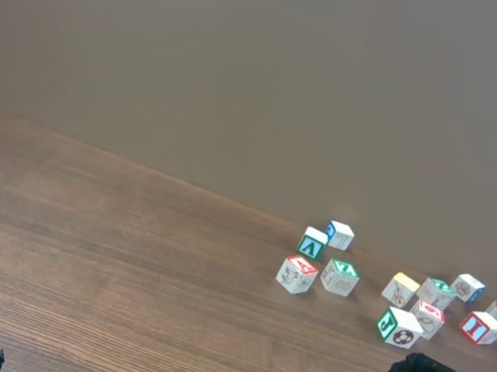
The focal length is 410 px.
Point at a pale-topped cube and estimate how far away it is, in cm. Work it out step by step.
Pixel: (399, 328)
Edge pixels: (384, 316), (414, 340)
Size in pixels = √((414 − 384)² + (340 − 316)²) = 38 px
True size ≈ 3.9 cm
Depth = focal length × true size / size in pixels = 410 × 3.9 / 38 = 42.1 cm
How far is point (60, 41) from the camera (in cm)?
54.2
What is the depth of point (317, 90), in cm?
53.8
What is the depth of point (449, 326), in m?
0.527
